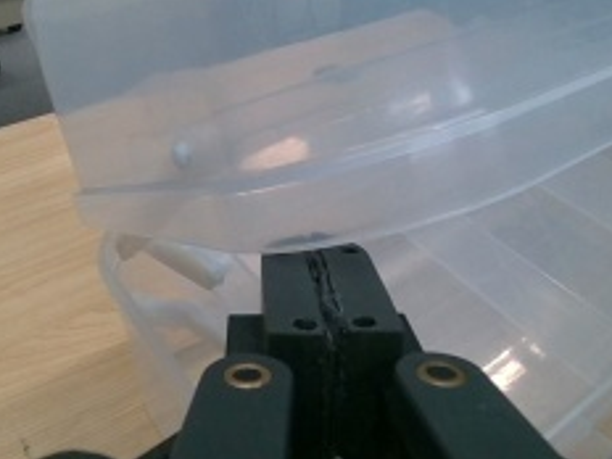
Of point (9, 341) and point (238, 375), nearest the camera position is point (238, 375).
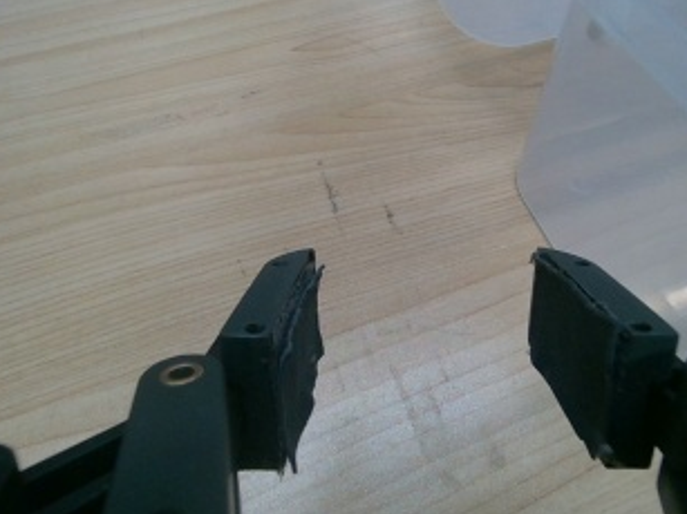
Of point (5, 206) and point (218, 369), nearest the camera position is point (218, 369).
